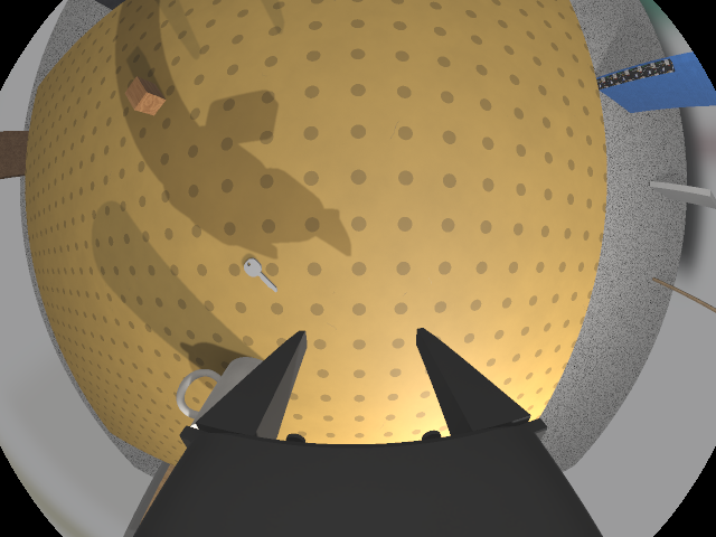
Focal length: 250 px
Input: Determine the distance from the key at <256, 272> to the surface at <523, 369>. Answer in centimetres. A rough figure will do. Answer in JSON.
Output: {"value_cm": 39}
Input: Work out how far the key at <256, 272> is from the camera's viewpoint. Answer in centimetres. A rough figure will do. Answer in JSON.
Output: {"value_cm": 24}
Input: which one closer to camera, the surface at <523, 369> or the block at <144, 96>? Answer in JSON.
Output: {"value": "block at <144, 96>"}
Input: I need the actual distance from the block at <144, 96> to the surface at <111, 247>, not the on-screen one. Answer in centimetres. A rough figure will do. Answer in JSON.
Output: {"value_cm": 22}
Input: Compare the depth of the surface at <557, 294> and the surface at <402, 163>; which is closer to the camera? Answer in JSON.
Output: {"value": "surface at <402, 163>"}
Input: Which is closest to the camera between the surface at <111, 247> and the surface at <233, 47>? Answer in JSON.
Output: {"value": "surface at <233, 47>"}
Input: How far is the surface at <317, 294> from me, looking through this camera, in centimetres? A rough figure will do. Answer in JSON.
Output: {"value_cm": 25}
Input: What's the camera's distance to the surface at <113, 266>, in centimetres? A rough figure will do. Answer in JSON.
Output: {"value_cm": 24}
